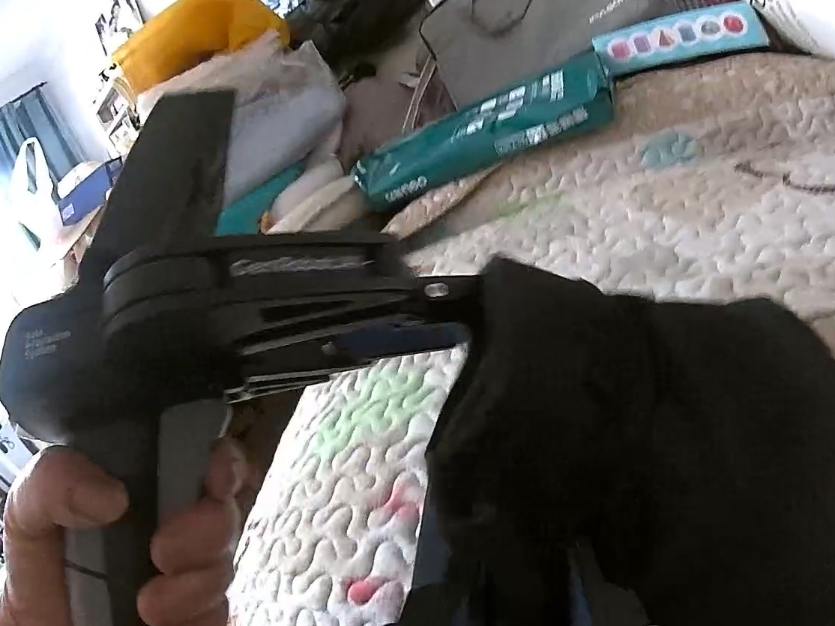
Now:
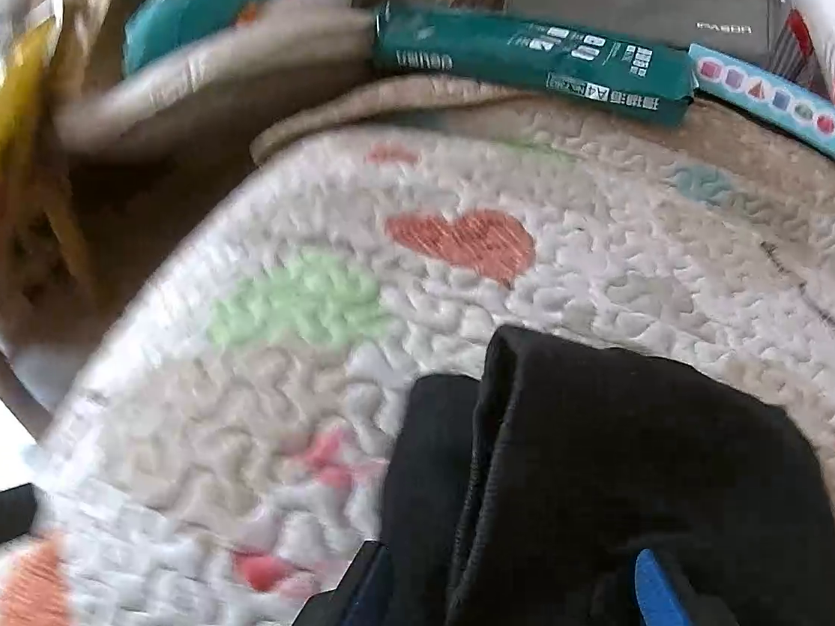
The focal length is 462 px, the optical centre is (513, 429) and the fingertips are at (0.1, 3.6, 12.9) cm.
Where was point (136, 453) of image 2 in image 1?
[279, 546]
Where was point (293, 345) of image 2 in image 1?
[368, 439]
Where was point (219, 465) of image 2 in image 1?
[329, 531]
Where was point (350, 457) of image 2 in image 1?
[414, 495]
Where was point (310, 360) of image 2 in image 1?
[381, 443]
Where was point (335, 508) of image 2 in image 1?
[407, 532]
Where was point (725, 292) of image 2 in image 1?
[706, 227]
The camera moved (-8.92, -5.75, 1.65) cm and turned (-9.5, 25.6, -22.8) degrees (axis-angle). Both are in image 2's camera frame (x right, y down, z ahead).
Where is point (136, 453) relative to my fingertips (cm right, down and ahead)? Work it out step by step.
In image 1: (279, 546)
Lens distortion: too large to triangulate
Depth by eye ~ 16.0 cm
Right of the camera ~ -17.4 cm
Down from the camera ~ 1.1 cm
Offset = (right, down, depth) - fingertips = (-17.4, 1.1, 16.0) - (0.1, 3.6, 12.9) = (-17.5, -2.5, 3.1) cm
Between the fingers? no
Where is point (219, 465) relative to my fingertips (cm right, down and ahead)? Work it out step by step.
In image 1: (329, 531)
Lens distortion: too large to triangulate
Depth by eye ~ 16.6 cm
Right of the camera ~ -12.4 cm
Down from the camera ~ 1.5 cm
Offset = (right, down, depth) - fingertips = (-12.4, 1.5, 16.6) - (0.1, 3.6, 12.9) = (-12.5, -2.1, 3.7) cm
Between the fingers? no
